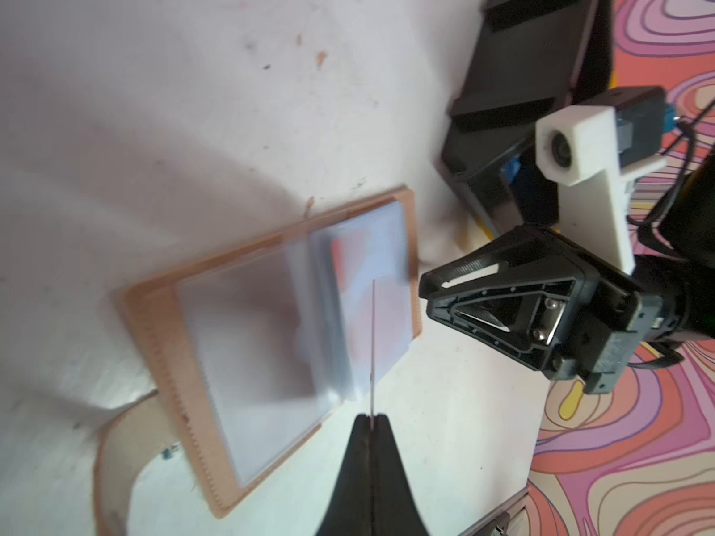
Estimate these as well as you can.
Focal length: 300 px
Along the camera's optical axis, how much farther is pixel (469,411) than pixel (121,50)? Use cm. Round it. -> Around 26cm.
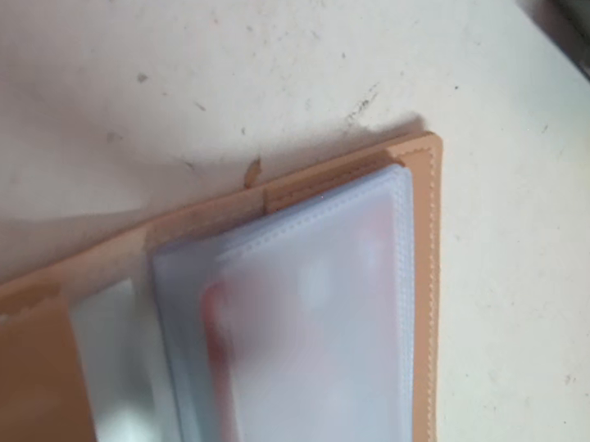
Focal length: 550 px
Along the camera's optical axis, how much farther is pixel (525,320) than pixel (105,173)? Use cm. Round it. -> Around 12cm.
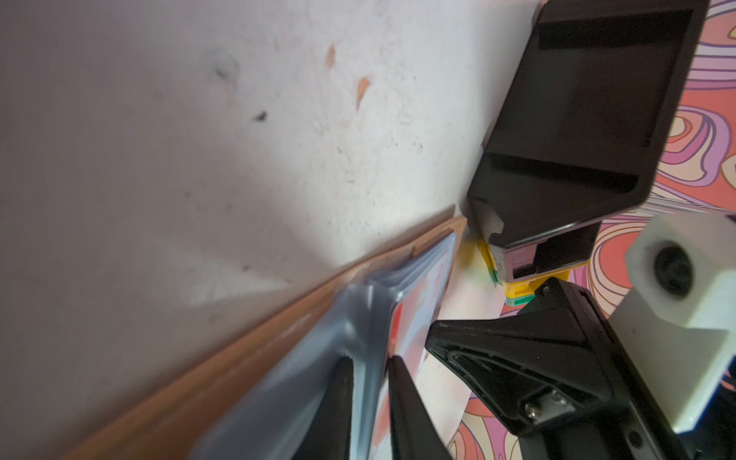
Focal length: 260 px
Along the camera's optical axis, how much farther is pixel (608,143) than pixel (340,405)? Use cm. Round it. -> Around 6cm.
